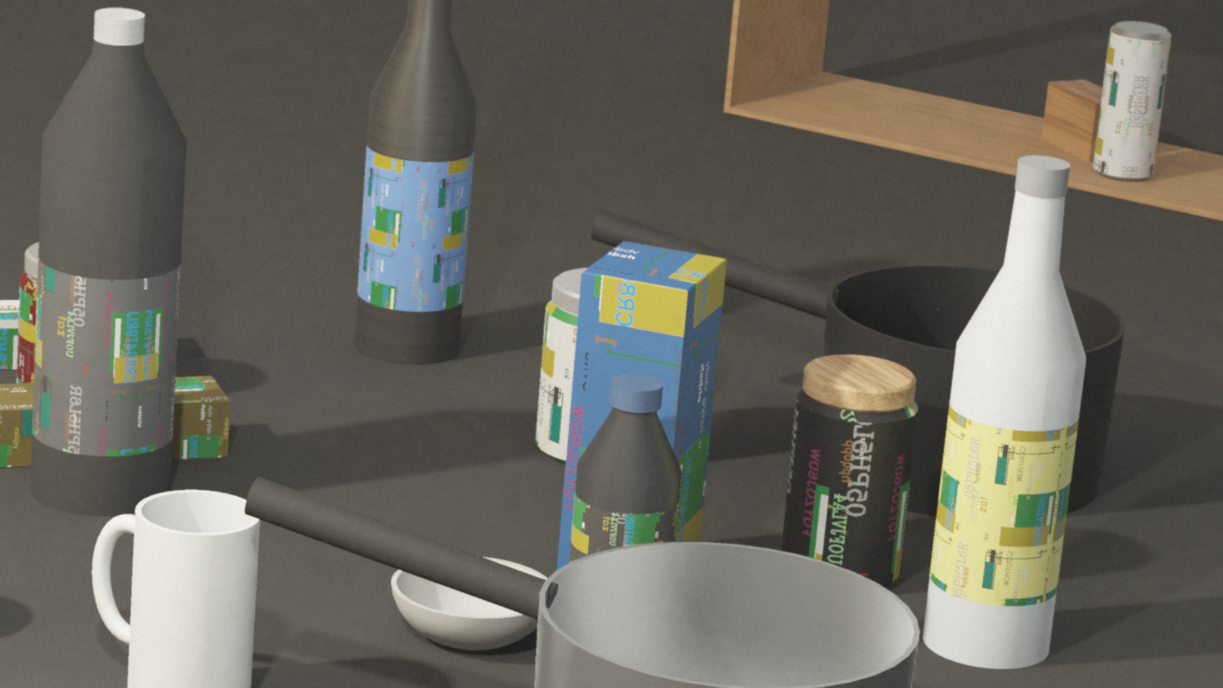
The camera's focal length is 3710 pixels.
**Question:** In this picture, how far from the camera is the mug located at [185, 590]? [metres]
**Answer:** Roughly 2.01 meters.

**Question:** Say the depth of the jar located at [852, 464]. [metres]
**Answer:** Estimated at 2.26 meters.

**Question:** What distance separates the bottle located at [1010, 446] from the camera? [metres]
**Answer:** It's about 2.16 meters away.

